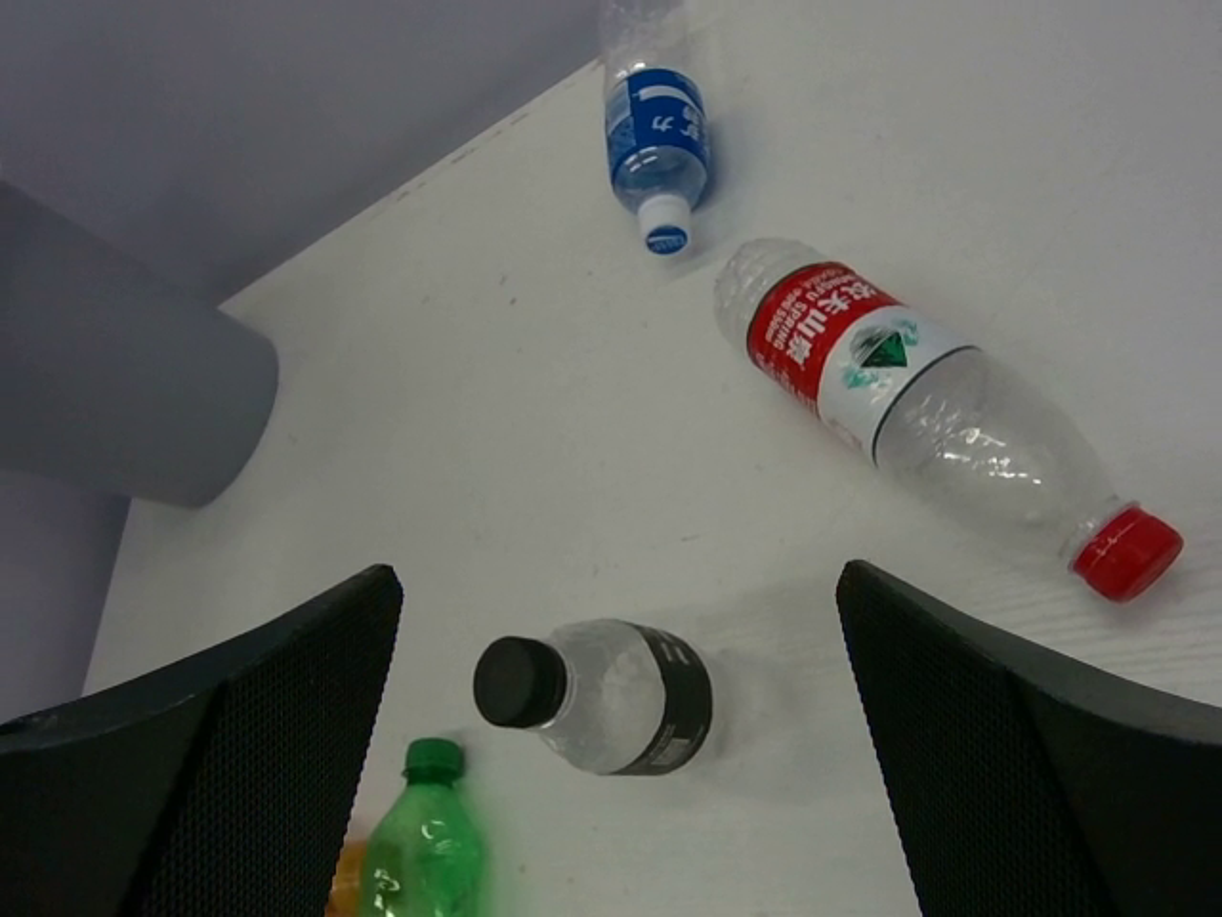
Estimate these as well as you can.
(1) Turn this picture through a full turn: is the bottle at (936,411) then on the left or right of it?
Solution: right
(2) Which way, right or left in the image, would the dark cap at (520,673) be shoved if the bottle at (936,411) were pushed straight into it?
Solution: left
